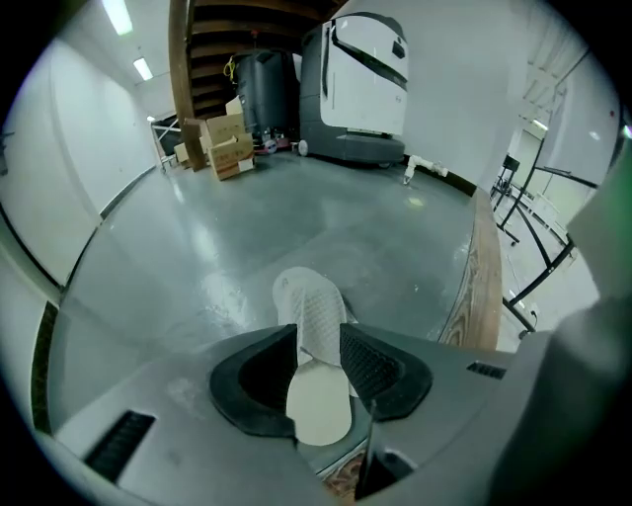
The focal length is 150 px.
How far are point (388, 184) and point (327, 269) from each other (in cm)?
68.6

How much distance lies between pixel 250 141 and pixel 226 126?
0.198 metres

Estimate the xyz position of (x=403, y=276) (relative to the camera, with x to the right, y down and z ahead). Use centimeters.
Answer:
(20.4, 5.8, 32.9)

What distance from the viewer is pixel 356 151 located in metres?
0.772

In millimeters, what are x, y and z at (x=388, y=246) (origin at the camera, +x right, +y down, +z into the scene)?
(197, -16, 400)

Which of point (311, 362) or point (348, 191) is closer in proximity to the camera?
point (311, 362)

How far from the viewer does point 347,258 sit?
1.200 feet

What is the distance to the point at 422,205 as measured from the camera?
1.972 feet

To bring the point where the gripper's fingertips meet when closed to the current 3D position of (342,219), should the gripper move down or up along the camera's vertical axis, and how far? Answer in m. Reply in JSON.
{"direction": "up", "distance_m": 0.160}

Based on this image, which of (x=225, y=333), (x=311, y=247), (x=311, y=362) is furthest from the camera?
(x=311, y=247)

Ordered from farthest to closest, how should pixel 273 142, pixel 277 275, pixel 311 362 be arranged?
pixel 273 142
pixel 277 275
pixel 311 362

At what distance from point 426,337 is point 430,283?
14.1 cm

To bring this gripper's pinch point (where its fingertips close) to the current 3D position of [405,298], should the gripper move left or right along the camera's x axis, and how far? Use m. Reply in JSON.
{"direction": "right", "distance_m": 0.178}

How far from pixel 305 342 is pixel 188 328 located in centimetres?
25.0

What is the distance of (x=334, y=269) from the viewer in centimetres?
34.2

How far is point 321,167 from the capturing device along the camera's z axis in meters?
0.906

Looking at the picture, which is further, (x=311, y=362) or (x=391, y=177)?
(x=391, y=177)

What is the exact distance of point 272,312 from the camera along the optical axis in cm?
26.5

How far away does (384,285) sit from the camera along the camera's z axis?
12.30 inches

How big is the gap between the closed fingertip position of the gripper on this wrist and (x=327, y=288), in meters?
0.139

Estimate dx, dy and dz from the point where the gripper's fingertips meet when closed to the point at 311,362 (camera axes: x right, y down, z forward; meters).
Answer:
(-0.020, 0.118, 0.091)

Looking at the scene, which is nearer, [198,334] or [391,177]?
[198,334]

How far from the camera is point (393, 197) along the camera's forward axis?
0.630m

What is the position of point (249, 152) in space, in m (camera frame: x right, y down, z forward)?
(-0.469, -0.669, 0.838)

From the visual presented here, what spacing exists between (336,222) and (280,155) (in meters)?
1.133

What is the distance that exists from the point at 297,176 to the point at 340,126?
0.423 meters

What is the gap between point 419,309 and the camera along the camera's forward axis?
0.878 ft
